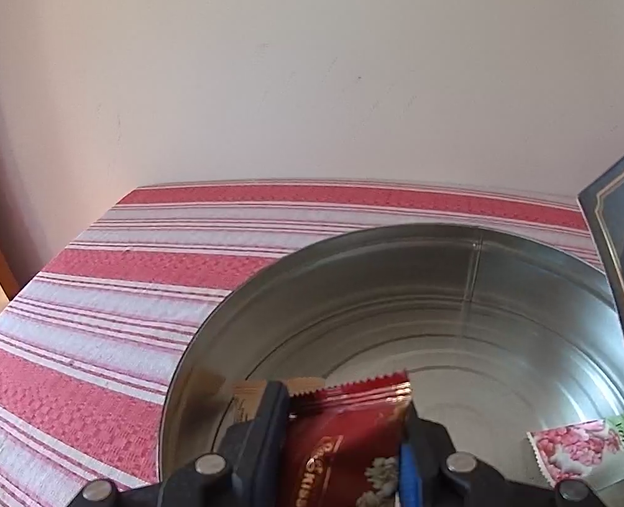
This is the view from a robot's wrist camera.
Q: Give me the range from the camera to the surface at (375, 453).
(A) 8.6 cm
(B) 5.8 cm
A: (A) 8.6 cm
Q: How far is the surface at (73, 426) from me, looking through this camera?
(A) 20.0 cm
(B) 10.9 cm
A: (A) 20.0 cm
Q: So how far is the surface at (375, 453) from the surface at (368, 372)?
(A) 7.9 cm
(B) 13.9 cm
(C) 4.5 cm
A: (B) 13.9 cm
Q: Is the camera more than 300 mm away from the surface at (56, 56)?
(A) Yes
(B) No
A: (A) Yes
